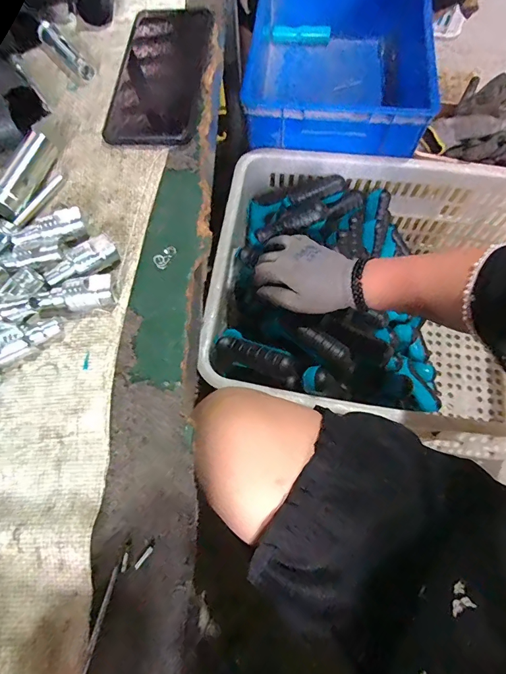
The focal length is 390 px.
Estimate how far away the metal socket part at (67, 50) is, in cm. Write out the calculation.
Edges: (39, 25), (89, 81)
Real size ≈ 7.0 cm
Size in the image = √((89 − 39)² + (81 − 25)²) = 75 px
Distance from the camera = focal length × real size ÷ size in the image = 390 × 7.0 ÷ 75 = 36.4 cm
